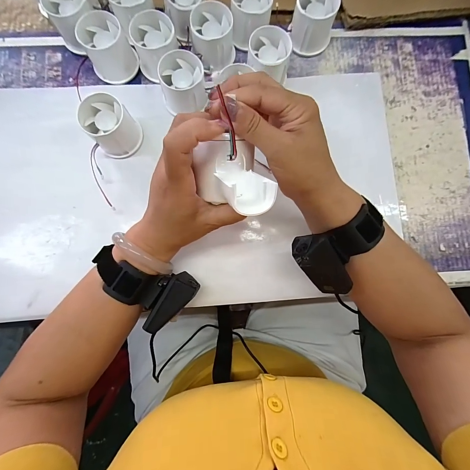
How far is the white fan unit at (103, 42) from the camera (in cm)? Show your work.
Endpoints: (88, 12), (127, 82)
Actual size ≈ 10.0 cm
Size in the image = √((127 - 88)² + (82 - 12)²) = 80 px
Focal length ≈ 250 px
Distance = focal length × actual size / size in the image = 250 × 10.0 / 80 = 31.2 cm
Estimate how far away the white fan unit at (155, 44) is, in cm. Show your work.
Endpoints: (135, 14), (158, 83)
Actual size ≈ 8.9 cm
Size in the image = √((158 - 135)² + (83 - 14)²) = 73 px
Distance = focal length × actual size / size in the image = 250 × 8.9 / 73 = 30.5 cm
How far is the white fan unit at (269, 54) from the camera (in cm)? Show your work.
Endpoints: (276, 26), (276, 81)
Actual size ≈ 7.0 cm
Size in the image = 81 - 26 = 55 px
Distance = focal length × actual size / size in the image = 250 × 7.0 / 55 = 31.8 cm
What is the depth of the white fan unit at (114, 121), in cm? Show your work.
Endpoints: (84, 98), (136, 151)
Actual size ≈ 8.9 cm
Size in the image = √((136 - 84)² + (151 - 98)²) = 74 px
Distance = focal length × actual size / size in the image = 250 × 8.9 / 74 = 30.1 cm
